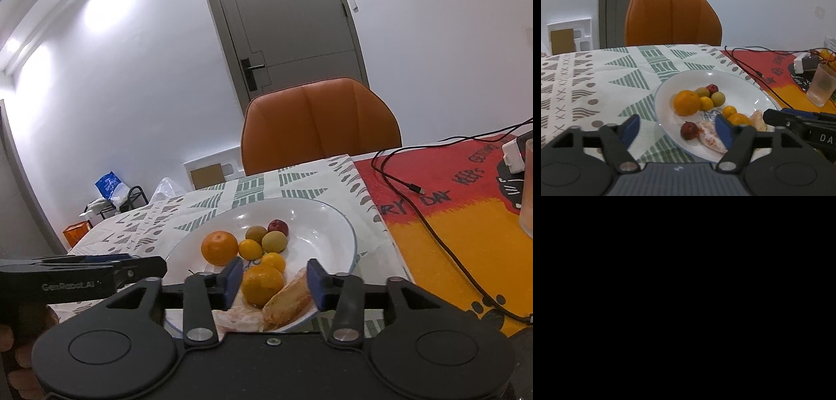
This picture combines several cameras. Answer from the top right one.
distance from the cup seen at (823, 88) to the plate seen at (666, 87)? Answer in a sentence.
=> The straight-line distance between the cup seen at (823, 88) and the plate seen at (666, 87) is 0.416 m.
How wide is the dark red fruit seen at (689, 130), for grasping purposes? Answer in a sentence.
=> The estimated width of the dark red fruit seen at (689, 130) is 0.026 m.
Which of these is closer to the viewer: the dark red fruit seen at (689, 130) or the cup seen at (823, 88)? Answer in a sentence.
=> Of the cup seen at (823, 88) and the dark red fruit seen at (689, 130), the one nearer the lens is the dark red fruit.
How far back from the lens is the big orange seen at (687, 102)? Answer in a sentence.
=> Along the camera's viewing axis, the big orange seen at (687, 102) is 0.254 m out.
